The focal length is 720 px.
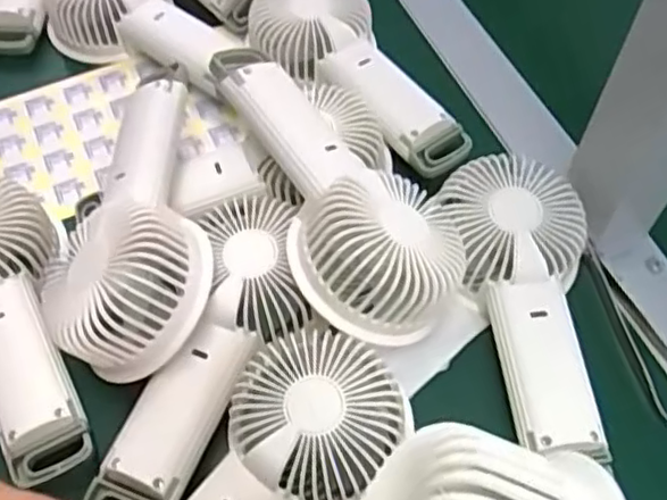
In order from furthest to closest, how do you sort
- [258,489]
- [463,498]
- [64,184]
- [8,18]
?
[8,18]
[64,184]
[258,489]
[463,498]

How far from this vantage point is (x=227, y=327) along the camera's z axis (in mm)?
358

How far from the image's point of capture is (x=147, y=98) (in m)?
0.40

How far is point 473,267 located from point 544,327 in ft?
0.15

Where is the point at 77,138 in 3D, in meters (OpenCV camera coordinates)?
(-0.164, -0.072, 0.458)

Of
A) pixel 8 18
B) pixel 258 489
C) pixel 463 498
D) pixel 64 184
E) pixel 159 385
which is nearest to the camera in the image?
pixel 463 498

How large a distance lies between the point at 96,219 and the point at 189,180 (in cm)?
6.5

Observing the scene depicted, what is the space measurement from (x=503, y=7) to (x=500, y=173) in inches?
39.56

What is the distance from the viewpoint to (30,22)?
19.39 inches

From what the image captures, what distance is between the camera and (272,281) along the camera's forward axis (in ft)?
1.20

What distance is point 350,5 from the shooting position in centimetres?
46.4

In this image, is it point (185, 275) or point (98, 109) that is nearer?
point (185, 275)

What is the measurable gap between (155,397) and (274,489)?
75 mm

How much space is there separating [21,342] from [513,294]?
24.9 cm

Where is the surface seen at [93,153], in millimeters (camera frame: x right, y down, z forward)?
(-152, -61, 454)

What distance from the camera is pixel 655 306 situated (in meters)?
0.40

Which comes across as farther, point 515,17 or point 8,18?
point 515,17

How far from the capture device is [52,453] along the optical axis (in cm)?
33.8

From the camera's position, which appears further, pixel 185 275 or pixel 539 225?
pixel 539 225

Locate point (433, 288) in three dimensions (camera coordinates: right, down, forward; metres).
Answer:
(0.047, 0.018, 0.341)

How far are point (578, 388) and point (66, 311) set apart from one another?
0.810ft

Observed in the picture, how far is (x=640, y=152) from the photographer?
353 millimetres

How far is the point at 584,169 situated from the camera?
386 millimetres
